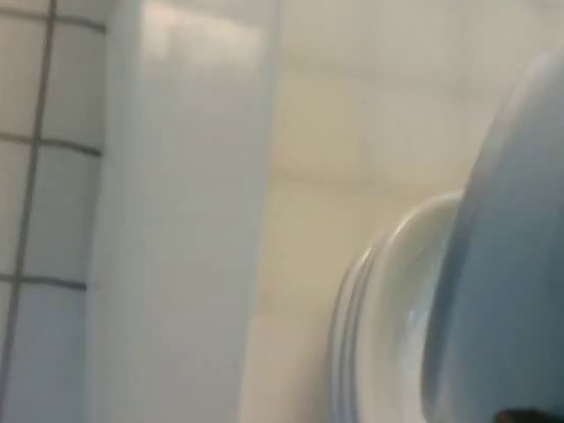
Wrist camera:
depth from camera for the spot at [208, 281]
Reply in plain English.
Somewhere near 30.4 centimeters.
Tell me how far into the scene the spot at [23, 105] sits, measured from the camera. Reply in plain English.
Roughly 31.0 centimeters.
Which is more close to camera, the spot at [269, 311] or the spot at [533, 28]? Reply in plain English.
The spot at [269, 311], it seems.
